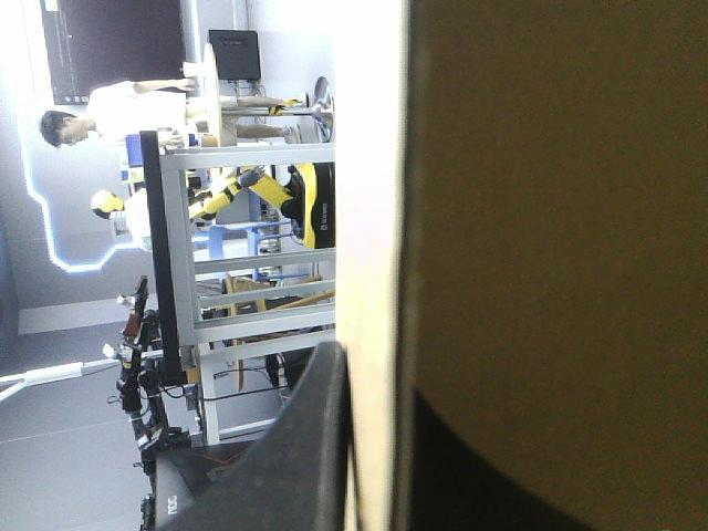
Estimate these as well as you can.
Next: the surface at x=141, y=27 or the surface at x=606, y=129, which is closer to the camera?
surface at x=606, y=129
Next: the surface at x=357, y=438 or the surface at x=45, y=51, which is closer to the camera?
surface at x=357, y=438
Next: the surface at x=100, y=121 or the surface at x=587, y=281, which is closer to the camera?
surface at x=587, y=281
